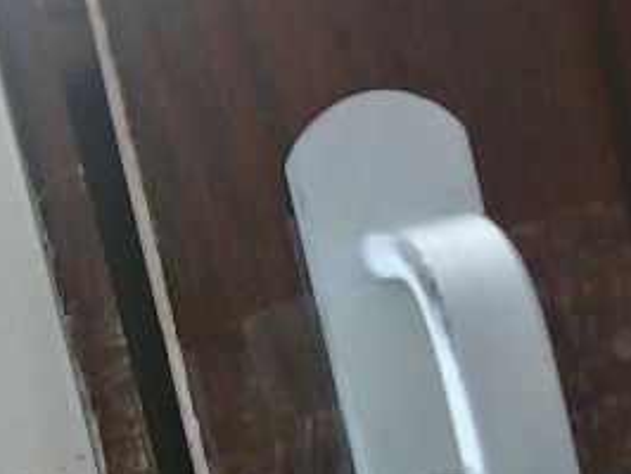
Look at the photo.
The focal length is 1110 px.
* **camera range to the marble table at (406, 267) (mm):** Not found.
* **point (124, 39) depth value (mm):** 187
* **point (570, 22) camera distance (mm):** 204
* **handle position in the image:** (449, 306)
